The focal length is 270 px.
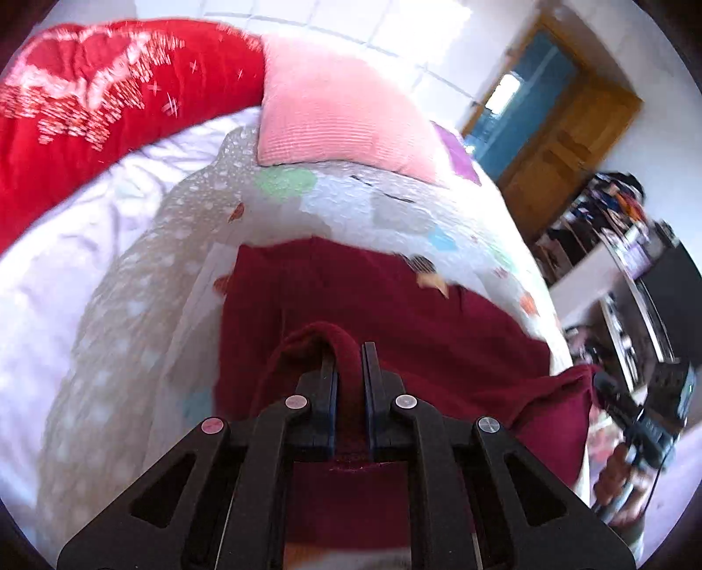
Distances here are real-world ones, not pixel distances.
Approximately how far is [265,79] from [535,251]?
2471 millimetres

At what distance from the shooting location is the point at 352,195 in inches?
15.11

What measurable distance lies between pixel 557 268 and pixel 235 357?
7.971 feet

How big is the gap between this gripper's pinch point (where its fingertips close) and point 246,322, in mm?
100

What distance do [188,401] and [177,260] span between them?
0.133 meters

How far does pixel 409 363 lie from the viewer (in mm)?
241

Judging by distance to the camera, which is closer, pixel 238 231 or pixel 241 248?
pixel 241 248

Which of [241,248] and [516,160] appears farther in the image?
[516,160]

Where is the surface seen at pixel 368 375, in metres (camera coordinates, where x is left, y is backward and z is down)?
(-0.008, -0.099, 0.033)

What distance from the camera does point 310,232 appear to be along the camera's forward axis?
316mm

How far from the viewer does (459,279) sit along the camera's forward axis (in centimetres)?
37.4

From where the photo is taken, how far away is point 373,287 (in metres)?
0.275

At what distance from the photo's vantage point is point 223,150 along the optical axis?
0.337 metres

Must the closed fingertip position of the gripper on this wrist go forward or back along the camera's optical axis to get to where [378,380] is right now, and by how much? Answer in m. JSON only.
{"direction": "back", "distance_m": 0.035}

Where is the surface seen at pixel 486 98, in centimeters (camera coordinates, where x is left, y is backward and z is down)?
(-132.7, -185.7, -180.5)

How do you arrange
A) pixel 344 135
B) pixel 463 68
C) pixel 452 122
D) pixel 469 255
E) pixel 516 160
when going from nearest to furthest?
1. pixel 344 135
2. pixel 469 255
3. pixel 463 68
4. pixel 452 122
5. pixel 516 160

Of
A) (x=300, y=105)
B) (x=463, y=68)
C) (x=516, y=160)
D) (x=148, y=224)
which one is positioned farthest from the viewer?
(x=516, y=160)

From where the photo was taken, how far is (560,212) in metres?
1.849

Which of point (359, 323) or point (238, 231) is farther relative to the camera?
point (238, 231)

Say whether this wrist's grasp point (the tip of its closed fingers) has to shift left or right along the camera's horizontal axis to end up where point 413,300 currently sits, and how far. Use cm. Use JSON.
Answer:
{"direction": "right", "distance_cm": 7.5}

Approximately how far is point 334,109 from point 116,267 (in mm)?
355

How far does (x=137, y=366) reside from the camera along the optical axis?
0.156 m

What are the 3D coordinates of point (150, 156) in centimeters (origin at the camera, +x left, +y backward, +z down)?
(29.2, -28.7, -19.5)

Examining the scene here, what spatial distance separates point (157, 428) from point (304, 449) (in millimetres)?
155

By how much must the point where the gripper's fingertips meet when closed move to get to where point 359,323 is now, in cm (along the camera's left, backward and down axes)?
(-1.1, -11.2, -0.3)

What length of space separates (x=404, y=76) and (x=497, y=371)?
1.949m

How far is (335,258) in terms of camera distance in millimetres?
276
